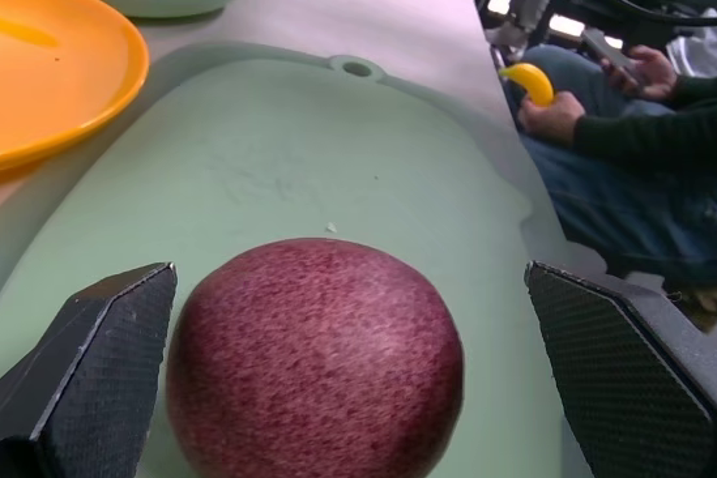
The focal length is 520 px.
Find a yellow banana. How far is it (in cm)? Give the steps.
Location: (524, 75)
Edges: (512, 65), (552, 98)
Size in the image = sqrt((552 - 512)**2 + (98 - 65)**2) = 52 px
Physical size ~ 8.8 cm
Depth = focal length * physical size / size in the image = 520 * 8.8 / 52 = 88.0 cm
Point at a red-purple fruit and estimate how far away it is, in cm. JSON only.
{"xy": [315, 372], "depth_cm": 8.6}
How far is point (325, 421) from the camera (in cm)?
8.5
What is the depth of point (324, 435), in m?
0.085
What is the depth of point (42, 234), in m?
0.160
